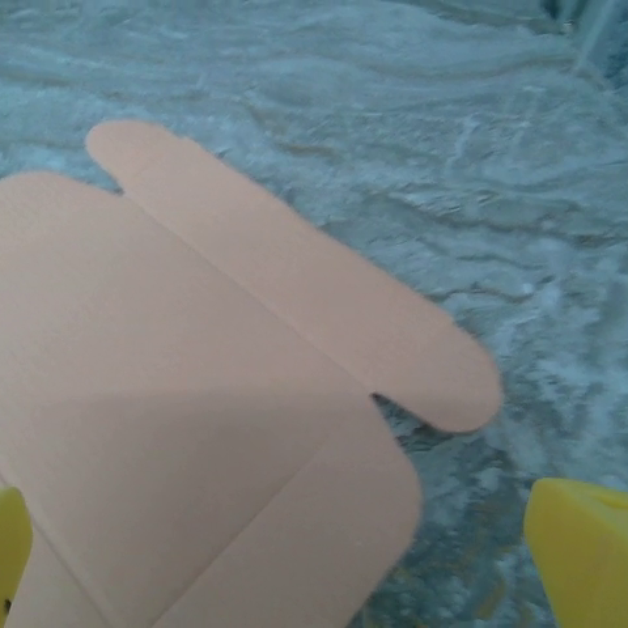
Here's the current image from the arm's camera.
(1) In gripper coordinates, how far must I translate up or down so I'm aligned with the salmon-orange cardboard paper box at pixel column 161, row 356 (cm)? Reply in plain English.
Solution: For the arm to point straight at the salmon-orange cardboard paper box at pixel column 161, row 356, its up/down shift in the gripper's frame is 2.2 centimetres down.
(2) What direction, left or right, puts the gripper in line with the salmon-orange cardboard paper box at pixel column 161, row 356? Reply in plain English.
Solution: In this image, the salmon-orange cardboard paper box at pixel column 161, row 356 sits on the gripper's left.
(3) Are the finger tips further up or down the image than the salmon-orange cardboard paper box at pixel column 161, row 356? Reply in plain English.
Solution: The finger tips are further down in the image.
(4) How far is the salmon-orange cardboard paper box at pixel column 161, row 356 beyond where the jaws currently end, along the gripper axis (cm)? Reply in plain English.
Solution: Depth-wise, along the approach, the salmon-orange cardboard paper box at pixel column 161, row 356 lies in front of the fingers by 9.3 centimetres.
